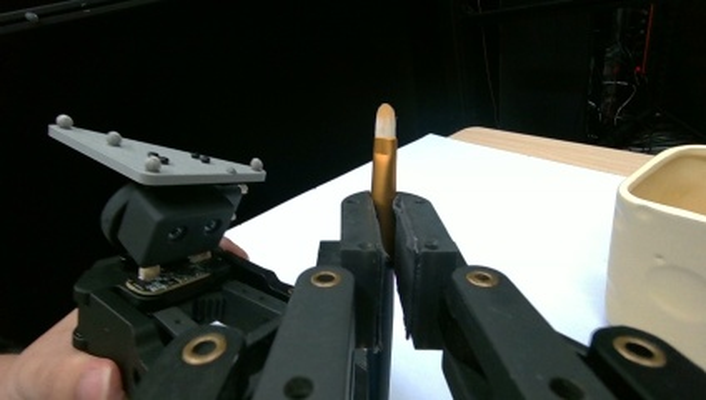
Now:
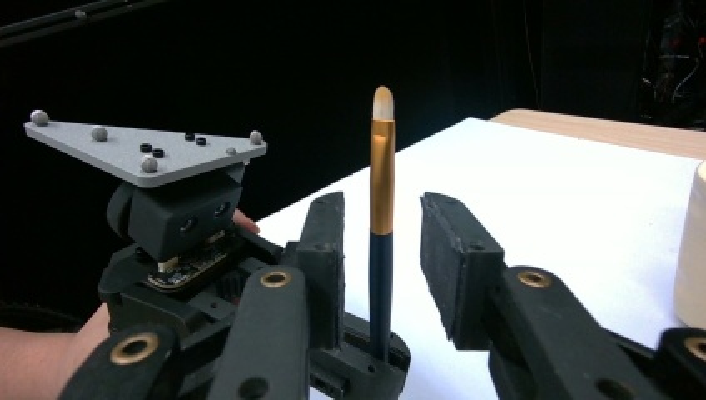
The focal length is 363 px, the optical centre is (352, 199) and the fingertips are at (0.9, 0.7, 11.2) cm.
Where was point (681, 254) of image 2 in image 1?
[610, 264]
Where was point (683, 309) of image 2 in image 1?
[613, 313]
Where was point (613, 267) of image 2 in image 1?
[558, 276]
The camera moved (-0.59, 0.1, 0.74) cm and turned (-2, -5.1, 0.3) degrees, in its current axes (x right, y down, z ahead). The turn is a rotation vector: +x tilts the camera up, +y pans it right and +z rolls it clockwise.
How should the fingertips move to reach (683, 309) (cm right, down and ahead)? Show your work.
Same point in image 1: (613, 313)
Lens distortion: small
Corrected for the turn = (613, 313) rotated by (2, 5.1, -0.3) degrees = (663, 305)
Parallax in x = 663 - 683 = -20 px
Pixels from centre = 663 - 352 = 311 px
Depth = (focal length * move right - pixels from centre * move ahead) / parallax = (363 * (-0.59) - 311 * 0.74) / (-20) = (-214.17 - 230.14) / (-20) = -444.31 / (-20) = 22.2 cm
Right of the camera: about 20.4 cm
Down from the camera: about 6.8 cm
Offset = (right, down, depth) - fingertips = (20.4, 6.8, 22.2) - (0.9, 0.7, 11.2) = (19.5, 6.1, 11.0) cm
Is that point where the fingertips would close? no
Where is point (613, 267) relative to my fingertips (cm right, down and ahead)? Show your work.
Same point in image 1: (558, 276)
Lens distortion: small, but the shift is too small to rely on once the turn is undone
Depth by eye: about 28.1 cm
Right of the camera: about 20.4 cm
Down from the camera: about 5.3 cm
Offset = (right, down, depth) - fingertips = (20.4, 5.3, 28.1) - (0.9, 0.7, 11.2) = (19.5, 4.6, 16.9) cm
Is that point where the fingertips would close? no
